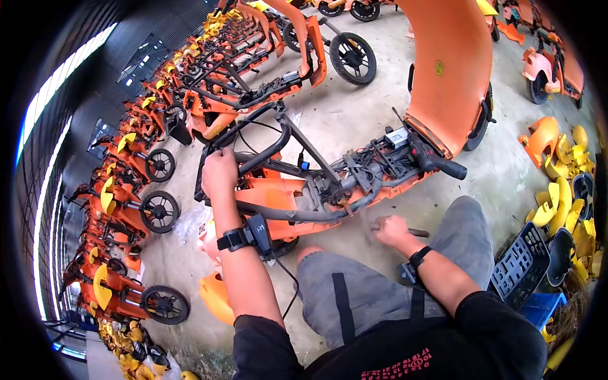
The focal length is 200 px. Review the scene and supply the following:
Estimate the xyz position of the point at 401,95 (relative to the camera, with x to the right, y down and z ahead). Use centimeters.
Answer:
(51.6, -59.3, 93.9)

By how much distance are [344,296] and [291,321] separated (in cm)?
44.4

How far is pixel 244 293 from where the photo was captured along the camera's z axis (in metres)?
0.28

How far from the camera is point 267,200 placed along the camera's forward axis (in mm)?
622

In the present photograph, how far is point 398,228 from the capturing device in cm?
50.9

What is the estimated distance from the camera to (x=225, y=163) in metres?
0.34

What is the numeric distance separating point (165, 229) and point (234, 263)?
1.52 m

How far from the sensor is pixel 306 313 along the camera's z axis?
1.586ft

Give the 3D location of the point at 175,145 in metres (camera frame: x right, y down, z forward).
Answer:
(-1.797, -0.671, 2.018)

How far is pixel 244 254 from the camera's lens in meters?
0.30

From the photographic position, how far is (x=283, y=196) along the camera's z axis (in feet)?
2.26

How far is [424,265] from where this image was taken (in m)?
0.40

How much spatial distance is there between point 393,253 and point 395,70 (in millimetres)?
1148

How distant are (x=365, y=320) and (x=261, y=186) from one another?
21.27 inches

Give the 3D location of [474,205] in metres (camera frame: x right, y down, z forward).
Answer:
(0.485, 0.024, 0.435)

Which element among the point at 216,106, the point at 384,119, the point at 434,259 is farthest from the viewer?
the point at 216,106

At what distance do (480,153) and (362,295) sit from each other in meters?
0.84

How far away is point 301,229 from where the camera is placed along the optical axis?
2.084 ft

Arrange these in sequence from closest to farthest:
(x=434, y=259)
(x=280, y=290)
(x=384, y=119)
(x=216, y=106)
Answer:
(x=434, y=259) < (x=280, y=290) < (x=384, y=119) < (x=216, y=106)

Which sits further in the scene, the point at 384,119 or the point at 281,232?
the point at 384,119

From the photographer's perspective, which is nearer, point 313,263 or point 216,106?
point 313,263

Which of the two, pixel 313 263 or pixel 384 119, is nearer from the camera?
pixel 313 263

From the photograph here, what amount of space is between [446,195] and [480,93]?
498 mm
